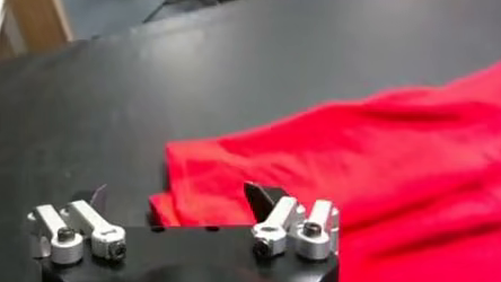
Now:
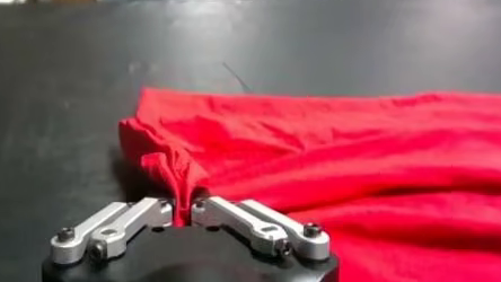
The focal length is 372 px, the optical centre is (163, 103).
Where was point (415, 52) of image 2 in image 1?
[357, 40]
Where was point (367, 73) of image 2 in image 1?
[317, 75]
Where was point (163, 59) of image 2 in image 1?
[138, 100]
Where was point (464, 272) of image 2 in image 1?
[395, 264]
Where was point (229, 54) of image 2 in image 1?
[196, 81]
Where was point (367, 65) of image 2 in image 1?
[317, 66]
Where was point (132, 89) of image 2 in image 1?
[118, 141]
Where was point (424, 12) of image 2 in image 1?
out of view
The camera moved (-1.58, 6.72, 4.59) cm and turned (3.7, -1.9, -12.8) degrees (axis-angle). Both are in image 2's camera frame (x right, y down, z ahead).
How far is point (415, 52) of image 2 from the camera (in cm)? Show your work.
In image 1: (357, 40)
Lens distortion: small
Without the rotation = (357, 40) rotated by (-3.7, 1.9, 12.8) degrees = (379, 110)
Parallax in y = 110 - 52 = 58 px
Pixels from centre = 110 - 103 = 7 px
Depth = (focal length × move down - pixels from centre × move ahead) / parallax = (372 × 6.72 - 7 × 4.59) / 58 = (2499.84 - 32.13) / 58 = 2467.71 / 58 = 42.5 cm
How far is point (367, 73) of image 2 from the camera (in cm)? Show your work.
In image 1: (317, 75)
Lens distortion: small
Without the rotation = (317, 75) rotated by (-3.7, 1.9, 12.8) degrees = (331, 135)
Parallax in y = 135 - 73 = 62 px
Pixels from centre = 135 - 103 = 32 px
Depth = (focal length × move down - pixels from centre × move ahead) / parallax = (372 × 6.72 - 32 × 4.59) / 62 = (2499.84 - 146.88) / 62 = 2352.96 / 62 = 38.0 cm
